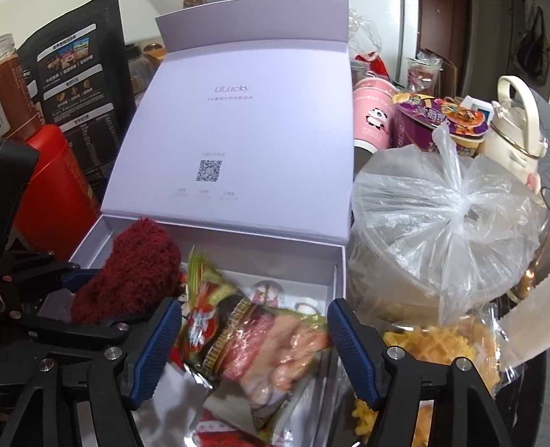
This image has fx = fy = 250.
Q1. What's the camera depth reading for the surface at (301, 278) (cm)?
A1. ~20.6 centimetres

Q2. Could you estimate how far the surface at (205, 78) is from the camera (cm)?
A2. ~22.4 centimetres

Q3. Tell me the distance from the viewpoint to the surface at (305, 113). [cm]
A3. ~19.7 centimetres

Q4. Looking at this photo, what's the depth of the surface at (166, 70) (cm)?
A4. ~23.9 centimetres

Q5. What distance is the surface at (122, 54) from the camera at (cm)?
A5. ~18.6 centimetres

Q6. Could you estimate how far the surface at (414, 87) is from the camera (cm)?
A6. ~46.5 centimetres

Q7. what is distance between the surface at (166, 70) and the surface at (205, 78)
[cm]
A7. ~6.5 centimetres

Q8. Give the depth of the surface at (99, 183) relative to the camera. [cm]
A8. ~25.3 centimetres

